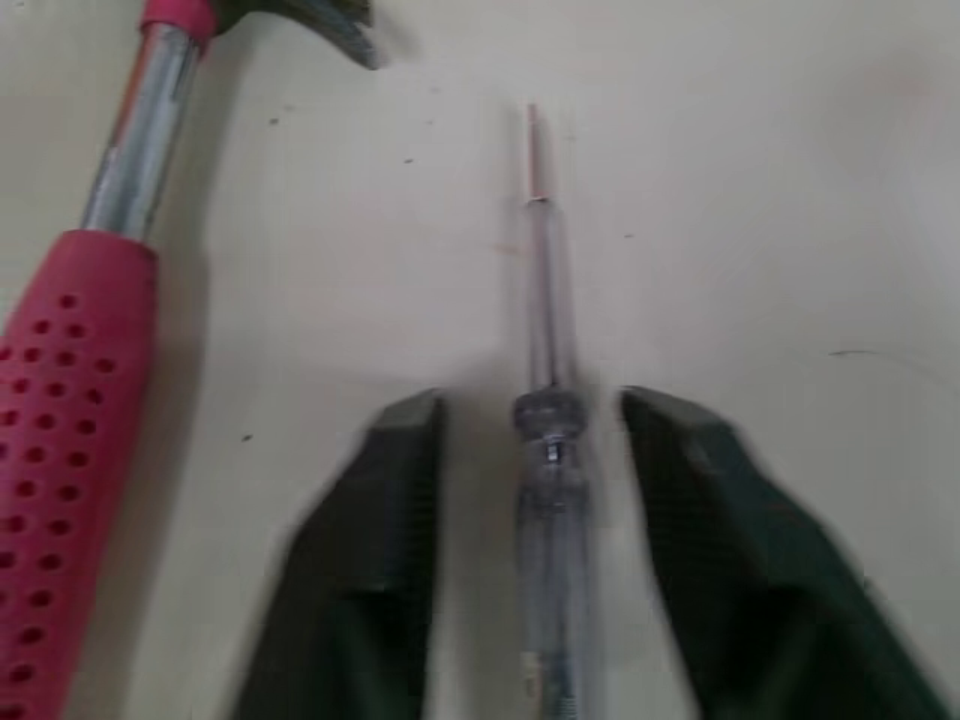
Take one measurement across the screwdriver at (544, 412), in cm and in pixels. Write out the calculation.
True size ≈ 1.2 cm
Edges: (513, 413), (585, 411)
Size in pixels = √((585 - 513)² + (413 - 411)²) = 72 px
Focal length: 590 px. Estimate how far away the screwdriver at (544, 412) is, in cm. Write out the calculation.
Depth = focal length · true size / size in pixels = 590 · 1.2 / 72 = 9.8 cm
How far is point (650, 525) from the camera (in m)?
0.086
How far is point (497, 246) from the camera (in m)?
0.114
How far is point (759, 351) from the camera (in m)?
0.113
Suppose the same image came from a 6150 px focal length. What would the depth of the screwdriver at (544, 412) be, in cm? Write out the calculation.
Depth = focal length · true size / size in pixels = 6150 · 1.2 / 72 = 102.5 cm
